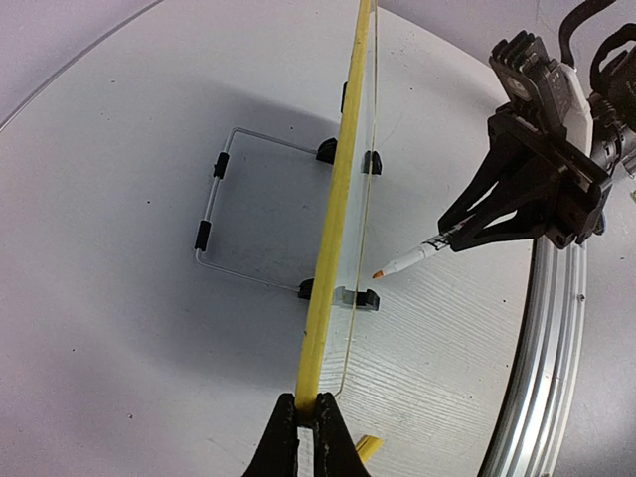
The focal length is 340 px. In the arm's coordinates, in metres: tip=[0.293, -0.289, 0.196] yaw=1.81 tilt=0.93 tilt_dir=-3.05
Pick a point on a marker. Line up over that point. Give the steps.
Marker: pixel (435, 243)
Going straight down, the gripper lands at: (267, 394)
Error right in the image ≈ 0.094 m
Error up in the image ≈ 0.089 m
Image right, in the arm's axes = (cos(yaw), sin(yaw)) = (cos(1.81), sin(1.81)) = (-0.237, 0.972)
Image up, in the arm's axes = (-sin(yaw), cos(yaw)) = (-0.972, -0.237)
Move = error right · image right + error up · image up = 0.094 · (-0.237, 0.972) + 0.089 · (-0.972, -0.237) = (-0.109, 0.070) m
Goal = tip + move = (0.293, -0.289) + (-0.109, 0.070) = (0.184, -0.219) m
Length of the move = √((-0.109)² + 0.070²) = 0.130 m
Lined up before moving (within 0.02 m)? 0.130 ≥ 0.02, so no
